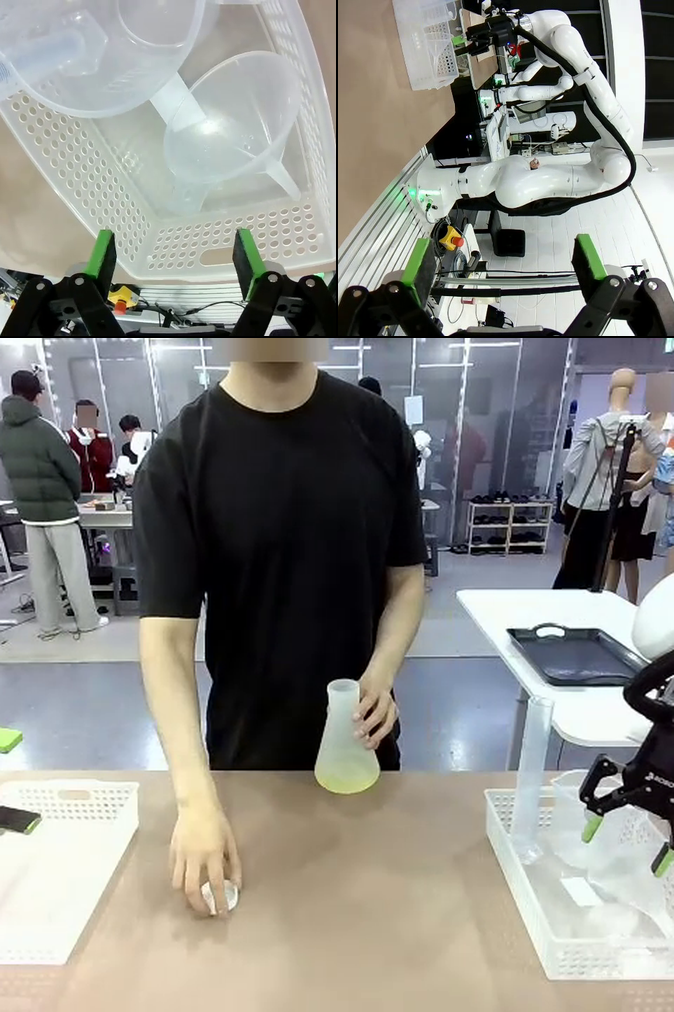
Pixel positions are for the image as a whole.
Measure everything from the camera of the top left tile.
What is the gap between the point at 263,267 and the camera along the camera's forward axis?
101 mm

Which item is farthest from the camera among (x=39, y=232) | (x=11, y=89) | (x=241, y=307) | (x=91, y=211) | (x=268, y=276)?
(x=241, y=307)

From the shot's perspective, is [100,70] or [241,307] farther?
[241,307]

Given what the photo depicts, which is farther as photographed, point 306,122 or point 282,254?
point 282,254

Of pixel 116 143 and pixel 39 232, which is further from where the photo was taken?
pixel 39 232

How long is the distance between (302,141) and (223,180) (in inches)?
3.38

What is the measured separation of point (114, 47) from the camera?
19.7 cm

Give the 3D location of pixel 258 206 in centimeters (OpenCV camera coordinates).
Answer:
(9.6, 4.1, 25.4)

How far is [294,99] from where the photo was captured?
18.2 centimetres

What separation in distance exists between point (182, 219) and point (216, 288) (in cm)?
45.4

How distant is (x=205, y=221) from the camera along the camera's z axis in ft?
0.922

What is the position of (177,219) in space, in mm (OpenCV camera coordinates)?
(12, 62, 301)

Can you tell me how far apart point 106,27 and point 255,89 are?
0.134 meters

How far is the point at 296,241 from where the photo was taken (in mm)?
202

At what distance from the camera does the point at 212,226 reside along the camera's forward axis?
27.0 centimetres

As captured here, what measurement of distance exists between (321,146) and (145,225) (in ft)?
0.712

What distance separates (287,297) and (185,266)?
6.65 inches

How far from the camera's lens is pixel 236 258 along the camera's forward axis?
12.8 centimetres

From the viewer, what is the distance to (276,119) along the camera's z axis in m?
0.197

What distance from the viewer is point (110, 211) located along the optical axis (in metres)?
0.252

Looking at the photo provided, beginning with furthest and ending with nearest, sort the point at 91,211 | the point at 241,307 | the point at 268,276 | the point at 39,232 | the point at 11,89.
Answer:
the point at 241,307 → the point at 39,232 → the point at 91,211 → the point at 11,89 → the point at 268,276

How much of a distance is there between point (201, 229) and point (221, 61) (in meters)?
0.177

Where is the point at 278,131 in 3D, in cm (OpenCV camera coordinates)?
(9.4, -3.1, 20.3)
